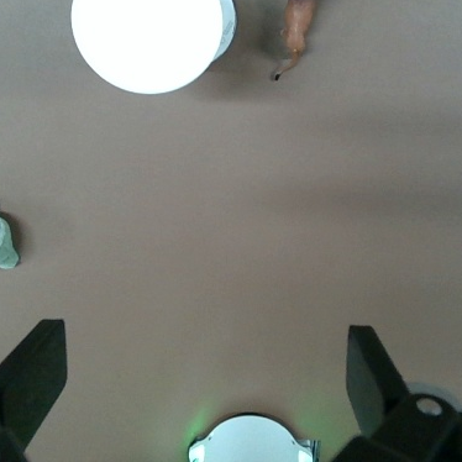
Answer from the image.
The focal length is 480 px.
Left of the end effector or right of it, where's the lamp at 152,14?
Left, that's it.

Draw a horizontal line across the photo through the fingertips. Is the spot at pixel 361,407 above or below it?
The spot at pixel 361,407 appears below the fingertips in the photo.

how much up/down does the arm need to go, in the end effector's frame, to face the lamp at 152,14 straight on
Jog 16.4 cm up.

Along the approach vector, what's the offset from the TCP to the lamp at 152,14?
21.7 cm in the pointing direction.

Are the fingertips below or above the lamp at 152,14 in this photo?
In the photo, the fingertips are below the lamp at 152,14.

